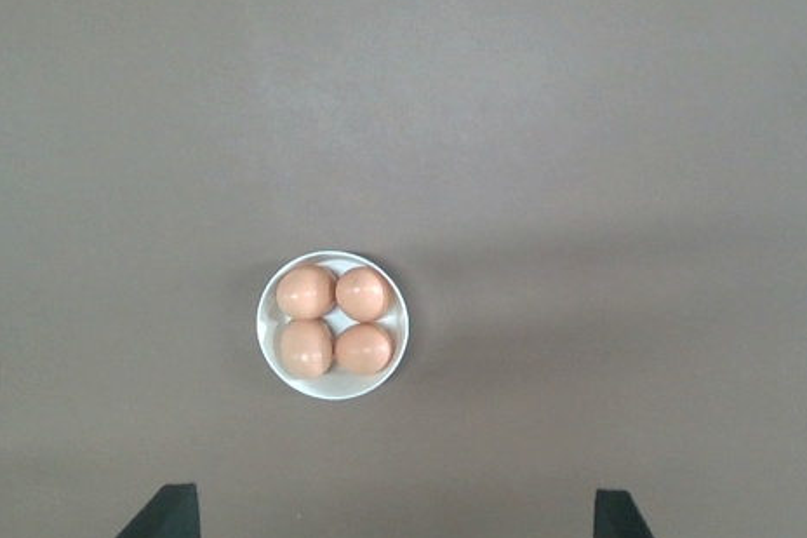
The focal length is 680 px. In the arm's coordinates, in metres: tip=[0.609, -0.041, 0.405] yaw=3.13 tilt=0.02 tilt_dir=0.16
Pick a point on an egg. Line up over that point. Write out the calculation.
Egg: pixel (306, 289)
Going straight down, the gripper lands at: (438, 272)
Gap right in the image ~ -0.101 m
Gap up in the image ~ -0.005 m
Image right, in the arm's axes = (cos(yaw), sin(yaw)) = (cos(3.13), sin(3.13)) = (-1.000, 0.012)
Image up, in the arm's axes = (-sin(yaw), cos(yaw)) = (-0.012, -1.000)
Move = gap right * image right + gap up * image up = -0.101 * (-1.000, 0.012) + (-0.005) * (-0.012, -1.000) = (0.101, 0.004) m
Target = tip + move = (0.609, -0.041) + (0.101, 0.004) = (0.710, -0.037) m
Distance to move = sqrt(0.101**2 + 0.004**2) = 0.101 m
Already lined up (within 0.02 m)? 0.101 >= 0.02, so no
